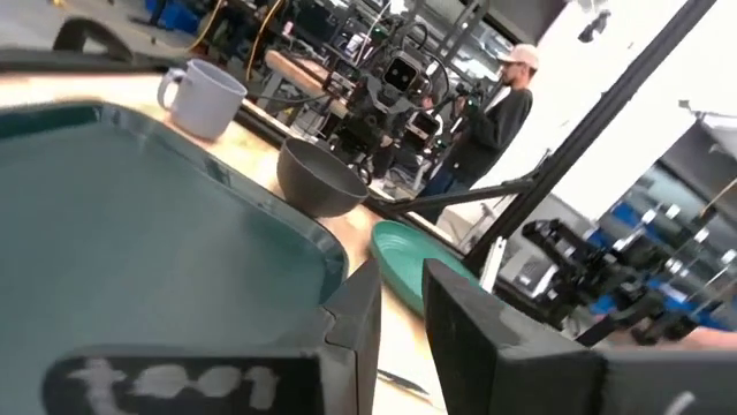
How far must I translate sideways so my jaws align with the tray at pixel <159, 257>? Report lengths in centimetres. That's 19 centimetres left.
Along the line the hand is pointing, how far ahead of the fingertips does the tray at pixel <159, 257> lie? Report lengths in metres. Close to 0.19 metres.
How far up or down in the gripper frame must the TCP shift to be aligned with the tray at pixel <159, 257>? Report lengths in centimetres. It's 9 centimetres down.
